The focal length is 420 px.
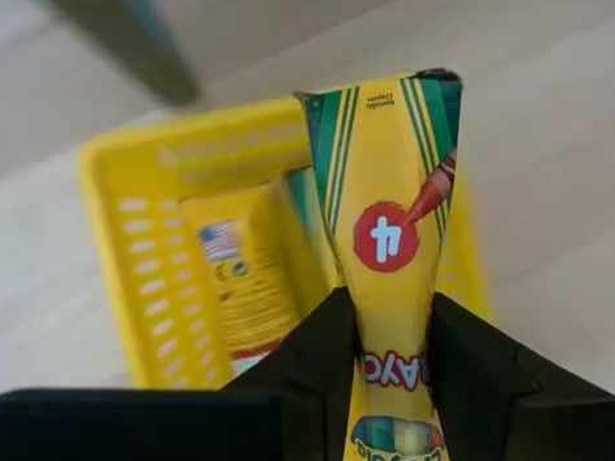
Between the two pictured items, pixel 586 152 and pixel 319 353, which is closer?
pixel 319 353

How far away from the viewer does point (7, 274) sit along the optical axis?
7.66 inches

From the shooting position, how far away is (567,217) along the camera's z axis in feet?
0.723

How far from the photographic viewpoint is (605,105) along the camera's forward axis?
0.729 feet

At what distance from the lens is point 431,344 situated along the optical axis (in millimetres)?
91

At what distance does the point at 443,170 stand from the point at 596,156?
196mm

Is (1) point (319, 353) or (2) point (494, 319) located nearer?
(1) point (319, 353)

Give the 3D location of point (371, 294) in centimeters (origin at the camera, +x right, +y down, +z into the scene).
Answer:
(1.3, 1.3, 8.5)

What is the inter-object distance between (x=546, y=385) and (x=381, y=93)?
59 mm

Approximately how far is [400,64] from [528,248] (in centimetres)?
11.9

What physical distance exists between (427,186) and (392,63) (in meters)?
0.150

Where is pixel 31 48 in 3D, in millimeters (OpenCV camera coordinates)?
(-120, -79, 195)

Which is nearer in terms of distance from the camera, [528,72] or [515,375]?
[515,375]

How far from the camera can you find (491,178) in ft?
0.709

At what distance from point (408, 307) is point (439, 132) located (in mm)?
35

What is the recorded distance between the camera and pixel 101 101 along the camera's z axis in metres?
0.198

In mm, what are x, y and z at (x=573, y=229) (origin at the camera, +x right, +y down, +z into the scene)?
(148, -1, 221)

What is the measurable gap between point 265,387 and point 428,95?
0.198 ft

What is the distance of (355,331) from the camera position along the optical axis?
87 millimetres

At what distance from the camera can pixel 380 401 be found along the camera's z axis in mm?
88

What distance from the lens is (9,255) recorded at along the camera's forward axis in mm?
195
